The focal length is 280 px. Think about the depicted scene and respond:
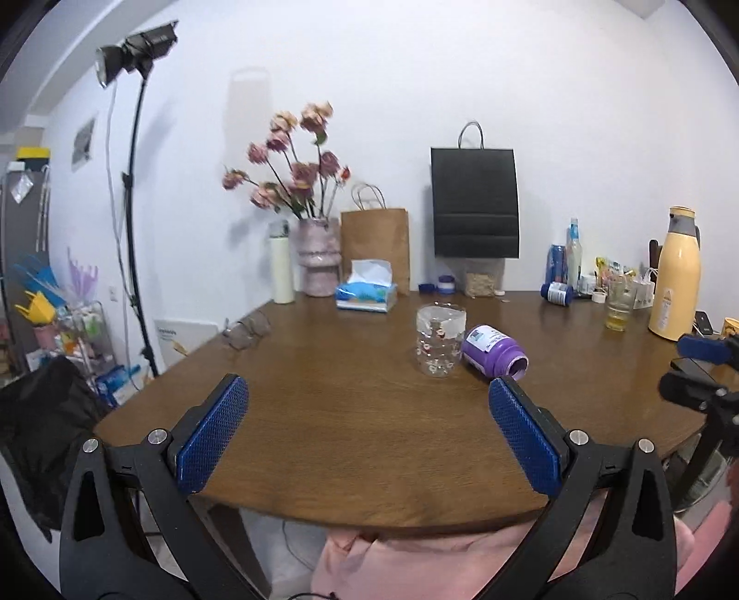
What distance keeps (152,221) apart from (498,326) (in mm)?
1410

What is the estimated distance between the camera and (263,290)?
1017 millimetres

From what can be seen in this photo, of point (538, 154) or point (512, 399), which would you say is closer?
point (512, 399)

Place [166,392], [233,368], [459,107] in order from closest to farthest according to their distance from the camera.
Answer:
1. [166,392]
2. [233,368]
3. [459,107]

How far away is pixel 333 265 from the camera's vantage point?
86.0cm

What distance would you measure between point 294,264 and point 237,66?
91.8 centimetres

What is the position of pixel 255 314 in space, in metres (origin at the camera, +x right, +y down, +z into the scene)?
(-0.290, 0.053, 0.695)

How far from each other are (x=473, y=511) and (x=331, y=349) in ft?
1.208

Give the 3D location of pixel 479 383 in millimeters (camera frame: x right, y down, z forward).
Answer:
(158, 127, 365)

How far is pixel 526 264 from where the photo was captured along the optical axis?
886 mm

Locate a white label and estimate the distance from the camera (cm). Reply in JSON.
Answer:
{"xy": [485, 336], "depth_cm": 37.7}

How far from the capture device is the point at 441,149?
2.405 ft

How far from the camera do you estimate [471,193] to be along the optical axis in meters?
0.739

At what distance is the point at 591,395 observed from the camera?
11.21 inches

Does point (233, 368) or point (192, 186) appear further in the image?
point (192, 186)

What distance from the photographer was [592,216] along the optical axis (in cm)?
80.5

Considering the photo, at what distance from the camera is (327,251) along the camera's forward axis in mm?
839

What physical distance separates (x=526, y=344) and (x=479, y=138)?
71.1 centimetres
